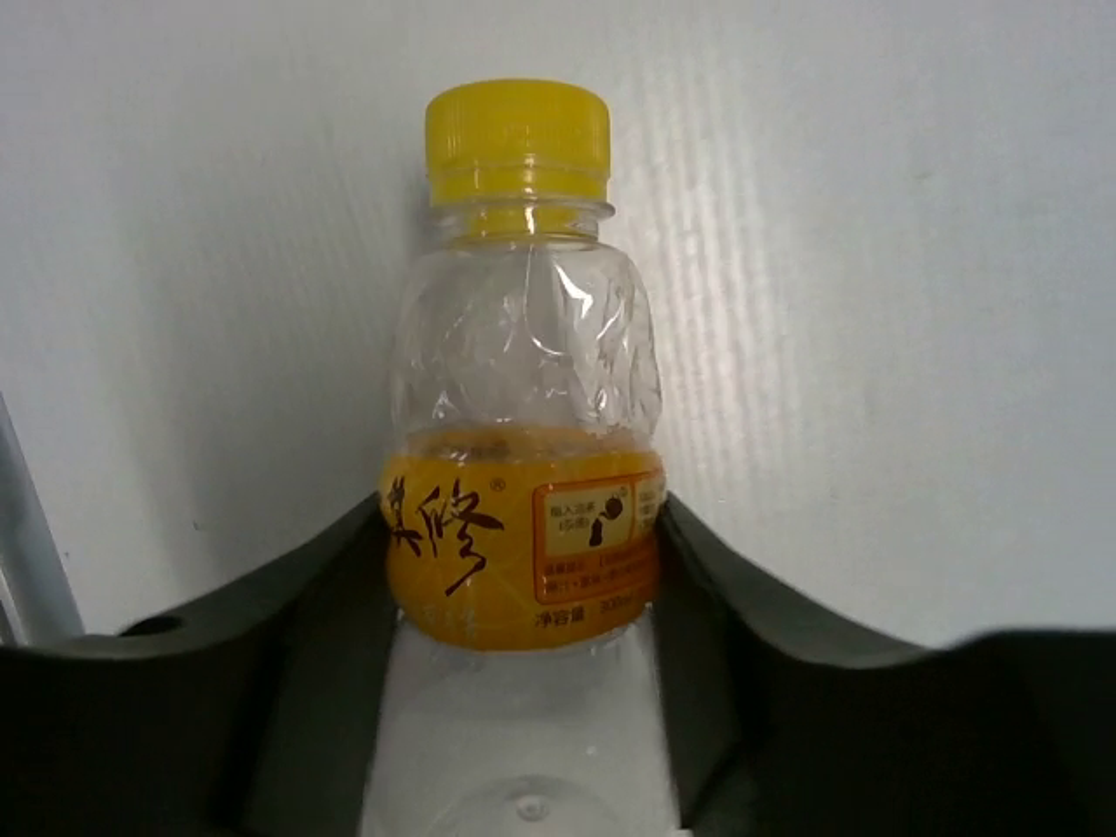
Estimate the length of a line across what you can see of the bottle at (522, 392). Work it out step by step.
Real size ≈ 9.8 cm
Endpoints: (522, 81), (522, 649)
Size in pixels = 649 − 81 = 568 px
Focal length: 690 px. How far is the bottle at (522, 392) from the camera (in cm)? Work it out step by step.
Distance from the camera = focal length × real size / size in pixels = 690 × 9.8 / 568 = 11.9 cm
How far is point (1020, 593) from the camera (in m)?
0.18
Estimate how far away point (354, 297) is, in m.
0.16
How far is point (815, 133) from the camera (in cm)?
16.3
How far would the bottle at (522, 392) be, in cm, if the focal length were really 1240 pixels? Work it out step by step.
Distance from the camera = focal length × real size / size in pixels = 1240 × 9.8 / 568 = 21.4 cm
